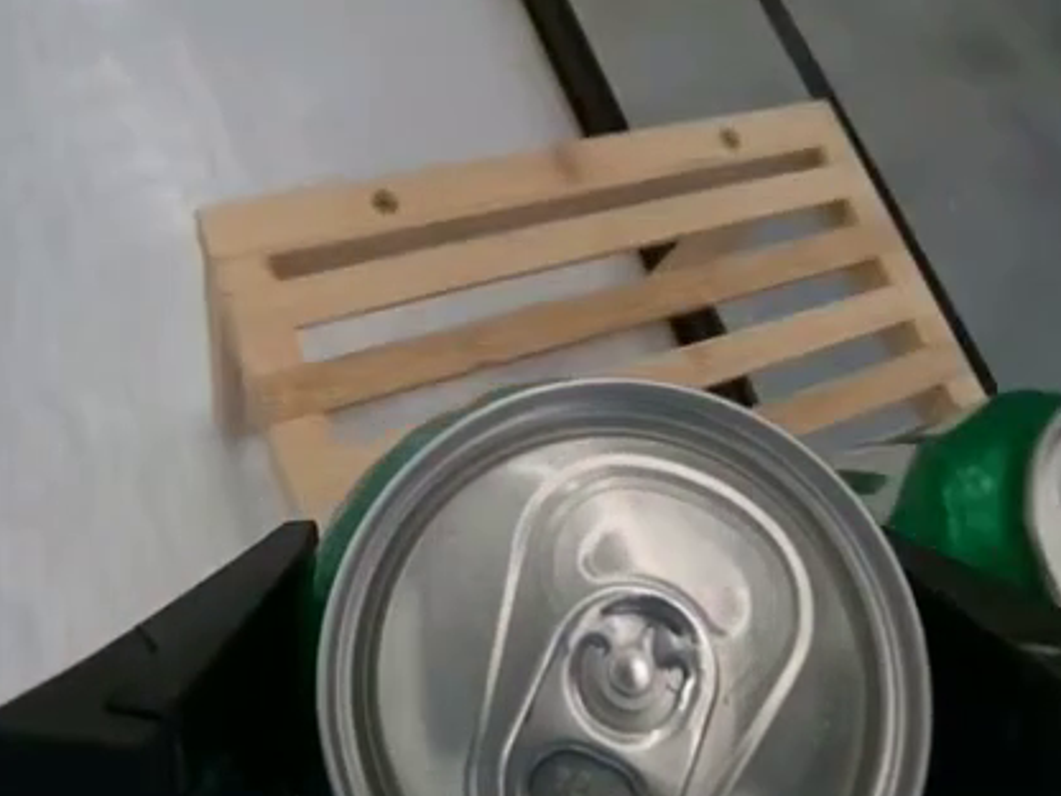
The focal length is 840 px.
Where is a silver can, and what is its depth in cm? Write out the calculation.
Position in the image: (623, 710)
Edge pixels: (322, 635), (919, 635)
Apparent span = 919 - 322 = 597 px
True span ≈ 5.8 cm
Distance = focal length * true span / apparent span = 840 * 5.8 / 597 = 8.2 cm
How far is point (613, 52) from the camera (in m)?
1.615
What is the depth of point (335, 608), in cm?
8.1
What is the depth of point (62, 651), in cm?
33.8
